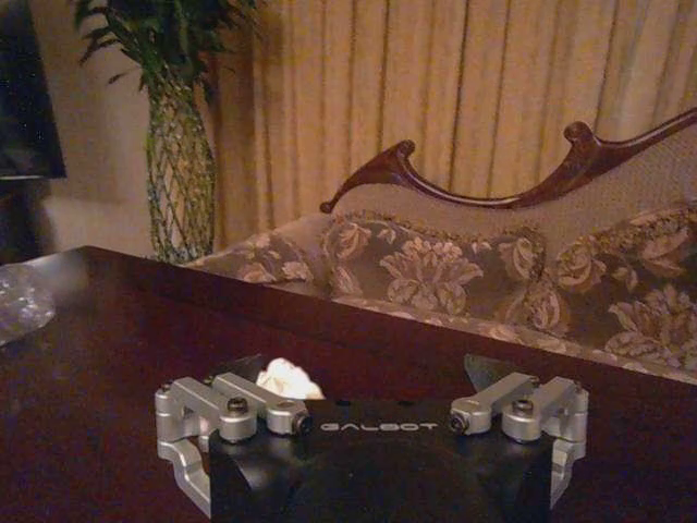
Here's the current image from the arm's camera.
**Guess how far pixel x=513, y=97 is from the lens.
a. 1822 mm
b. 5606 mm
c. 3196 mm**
a

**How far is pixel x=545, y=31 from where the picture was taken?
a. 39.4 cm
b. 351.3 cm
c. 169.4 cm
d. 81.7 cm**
c

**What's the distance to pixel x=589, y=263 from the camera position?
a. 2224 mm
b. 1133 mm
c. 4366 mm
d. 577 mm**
b

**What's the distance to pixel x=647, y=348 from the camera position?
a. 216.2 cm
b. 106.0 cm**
b

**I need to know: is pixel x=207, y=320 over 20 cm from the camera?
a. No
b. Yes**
b

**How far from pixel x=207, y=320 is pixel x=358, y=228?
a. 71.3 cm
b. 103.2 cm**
b

